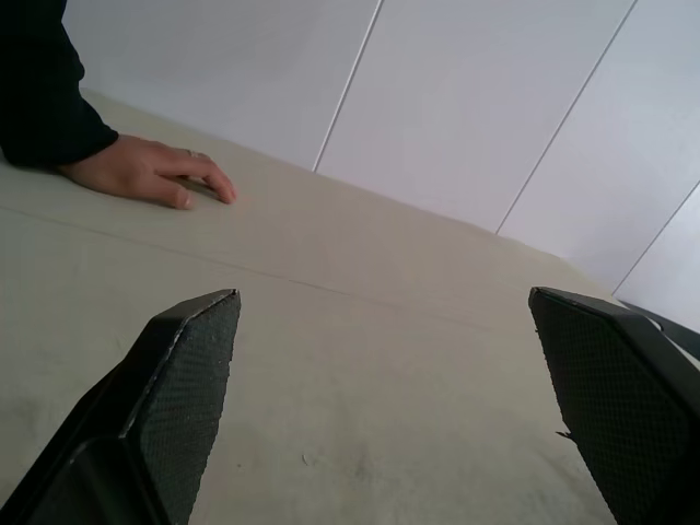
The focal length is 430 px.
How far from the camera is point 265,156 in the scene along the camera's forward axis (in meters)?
0.664

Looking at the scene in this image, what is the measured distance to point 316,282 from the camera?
1.244 ft

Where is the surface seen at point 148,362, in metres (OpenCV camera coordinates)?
(-0.032, 0.016, 0.067)

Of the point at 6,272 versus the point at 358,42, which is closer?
the point at 6,272

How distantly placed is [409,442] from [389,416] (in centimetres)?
2.0

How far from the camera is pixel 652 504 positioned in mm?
64

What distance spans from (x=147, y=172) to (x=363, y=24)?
408 millimetres

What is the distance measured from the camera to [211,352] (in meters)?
0.086

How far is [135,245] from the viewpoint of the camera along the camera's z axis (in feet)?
1.042

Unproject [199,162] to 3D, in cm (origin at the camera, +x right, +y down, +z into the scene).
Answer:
(-14.5, -9.6, 40.6)

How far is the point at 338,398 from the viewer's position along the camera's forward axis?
25.9 centimetres

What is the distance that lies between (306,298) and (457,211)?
0.535 m

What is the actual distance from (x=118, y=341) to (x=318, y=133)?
0.514 metres

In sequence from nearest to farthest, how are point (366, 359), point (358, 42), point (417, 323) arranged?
1. point (366, 359)
2. point (417, 323)
3. point (358, 42)

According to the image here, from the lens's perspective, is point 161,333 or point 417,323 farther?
point 417,323

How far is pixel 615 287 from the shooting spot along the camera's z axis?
1005 millimetres

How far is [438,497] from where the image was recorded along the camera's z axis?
0.224m

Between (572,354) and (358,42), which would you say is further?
(358,42)

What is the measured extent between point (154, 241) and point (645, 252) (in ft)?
3.389

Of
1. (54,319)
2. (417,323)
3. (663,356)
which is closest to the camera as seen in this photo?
(663,356)

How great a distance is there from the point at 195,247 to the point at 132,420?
12.19 inches

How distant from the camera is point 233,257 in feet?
1.183

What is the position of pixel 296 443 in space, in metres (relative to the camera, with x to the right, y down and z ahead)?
(-0.029, 0.092, 0.218)
